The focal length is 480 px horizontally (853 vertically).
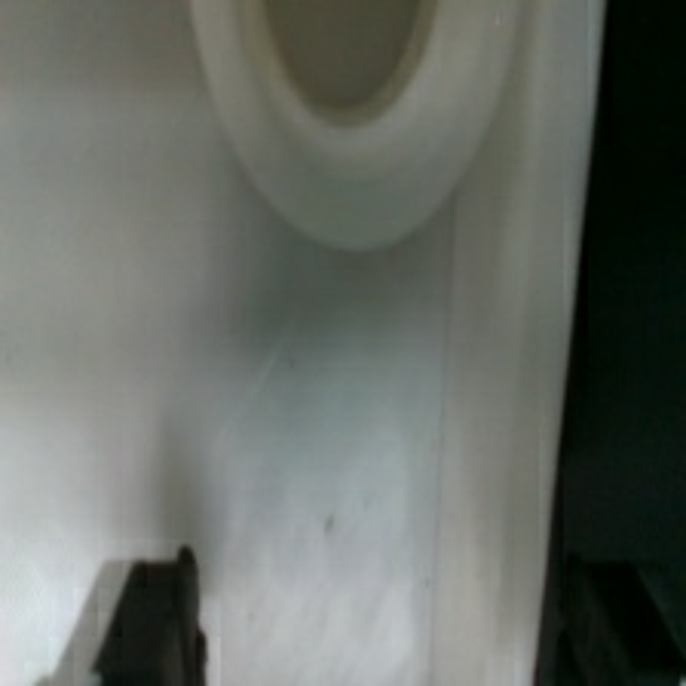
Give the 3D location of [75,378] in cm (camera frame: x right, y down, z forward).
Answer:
(-5.0, 0.4, 8.8)

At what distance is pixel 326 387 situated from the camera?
0.303 feet

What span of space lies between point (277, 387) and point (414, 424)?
0.088ft

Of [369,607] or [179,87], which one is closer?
[179,87]

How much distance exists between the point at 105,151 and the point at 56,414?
0.030 meters

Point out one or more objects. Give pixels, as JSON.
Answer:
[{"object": "round corner socket", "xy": [344, 93]}]

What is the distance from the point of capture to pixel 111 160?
0.269 ft

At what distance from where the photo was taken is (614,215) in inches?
3.16

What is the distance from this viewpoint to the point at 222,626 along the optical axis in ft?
0.330

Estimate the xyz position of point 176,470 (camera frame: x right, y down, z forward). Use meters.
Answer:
(-0.033, 0.014, 0.093)

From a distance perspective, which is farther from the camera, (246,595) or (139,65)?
(246,595)

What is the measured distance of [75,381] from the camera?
8.8 centimetres

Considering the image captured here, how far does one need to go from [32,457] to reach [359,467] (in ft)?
0.202

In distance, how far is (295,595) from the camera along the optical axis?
10.1cm

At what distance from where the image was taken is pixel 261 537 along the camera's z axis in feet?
0.320

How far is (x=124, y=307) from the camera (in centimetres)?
8.7
